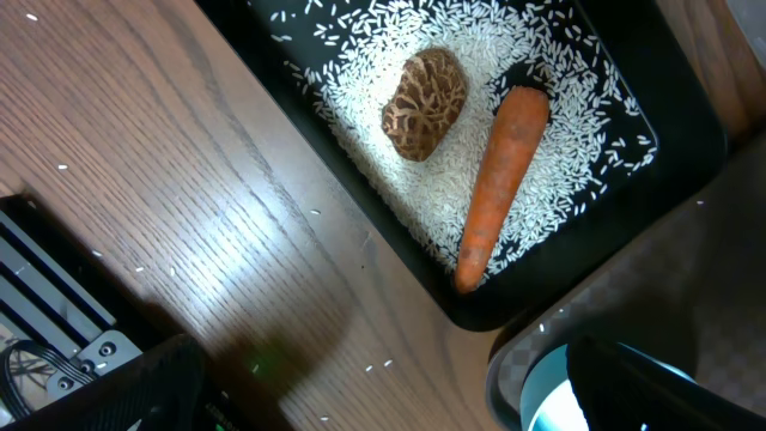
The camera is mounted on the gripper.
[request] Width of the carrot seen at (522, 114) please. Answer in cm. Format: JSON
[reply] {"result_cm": 2.4}
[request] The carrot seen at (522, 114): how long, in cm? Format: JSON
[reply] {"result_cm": 13.4}
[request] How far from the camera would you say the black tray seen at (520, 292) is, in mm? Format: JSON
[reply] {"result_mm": 262}
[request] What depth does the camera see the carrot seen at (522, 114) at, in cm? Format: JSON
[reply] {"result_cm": 22.1}
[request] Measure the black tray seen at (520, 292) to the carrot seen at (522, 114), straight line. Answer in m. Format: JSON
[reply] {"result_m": 0.118}
